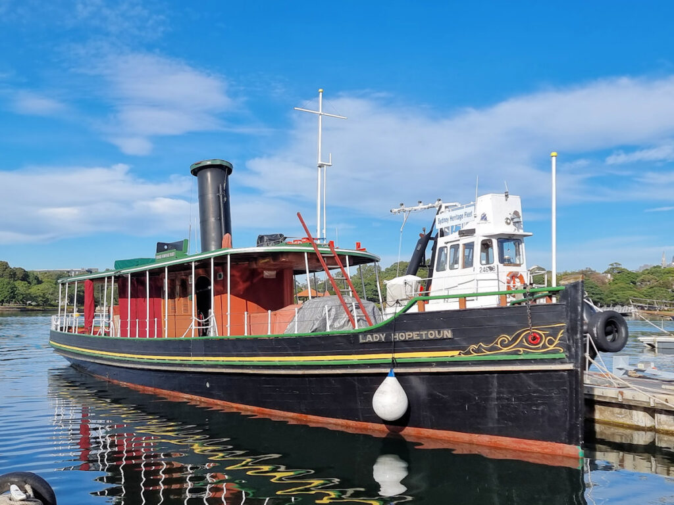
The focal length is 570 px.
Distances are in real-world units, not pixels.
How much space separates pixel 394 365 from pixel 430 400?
0.84 meters

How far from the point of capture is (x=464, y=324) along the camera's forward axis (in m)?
9.32

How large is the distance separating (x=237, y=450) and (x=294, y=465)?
1.39 meters

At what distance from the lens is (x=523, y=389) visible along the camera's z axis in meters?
8.92

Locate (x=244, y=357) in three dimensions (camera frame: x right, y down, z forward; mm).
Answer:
(-1982, 2250, 12141)

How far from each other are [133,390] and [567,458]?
1222 centimetres

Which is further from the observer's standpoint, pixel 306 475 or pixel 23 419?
pixel 23 419

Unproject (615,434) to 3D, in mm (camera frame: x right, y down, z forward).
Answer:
(5691, 3724, 11594)

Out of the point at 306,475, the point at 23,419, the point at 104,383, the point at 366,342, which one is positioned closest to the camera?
the point at 306,475

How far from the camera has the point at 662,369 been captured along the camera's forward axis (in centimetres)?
1953

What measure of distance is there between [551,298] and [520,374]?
1410mm

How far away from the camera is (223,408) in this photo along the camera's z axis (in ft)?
42.3

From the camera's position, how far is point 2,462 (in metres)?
9.05

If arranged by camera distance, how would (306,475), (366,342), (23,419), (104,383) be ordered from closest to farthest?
1. (306,475)
2. (366,342)
3. (23,419)
4. (104,383)

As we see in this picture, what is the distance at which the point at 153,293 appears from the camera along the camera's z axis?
1761 cm

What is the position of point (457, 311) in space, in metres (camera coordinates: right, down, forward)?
(1.99, 0.97, 9.35)

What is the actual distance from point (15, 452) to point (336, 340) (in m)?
5.89

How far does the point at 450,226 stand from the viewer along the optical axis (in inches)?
548

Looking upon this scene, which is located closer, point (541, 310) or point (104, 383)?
point (541, 310)

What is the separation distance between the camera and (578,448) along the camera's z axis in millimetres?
8680

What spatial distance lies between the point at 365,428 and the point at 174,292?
8.20m

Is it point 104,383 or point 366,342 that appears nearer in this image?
point 366,342

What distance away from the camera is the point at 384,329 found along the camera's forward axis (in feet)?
32.8
